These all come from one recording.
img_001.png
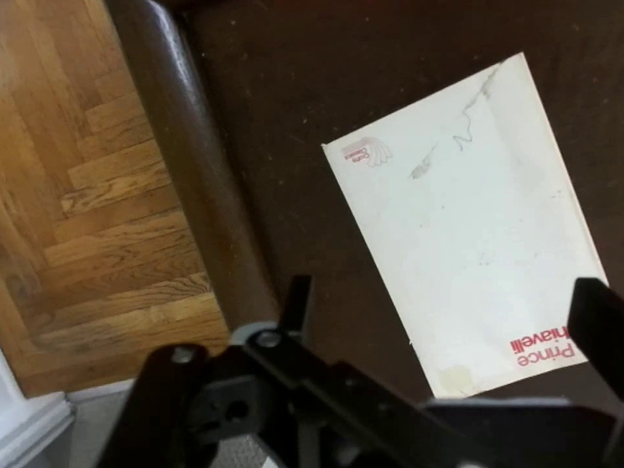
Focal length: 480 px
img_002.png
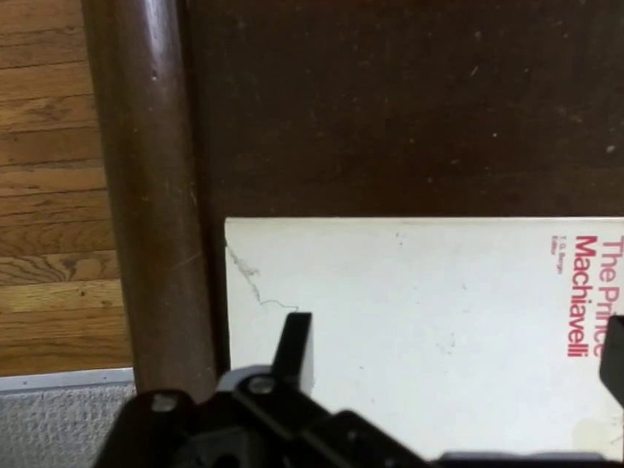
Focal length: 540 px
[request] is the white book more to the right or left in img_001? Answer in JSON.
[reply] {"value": "right"}
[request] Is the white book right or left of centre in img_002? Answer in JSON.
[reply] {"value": "right"}
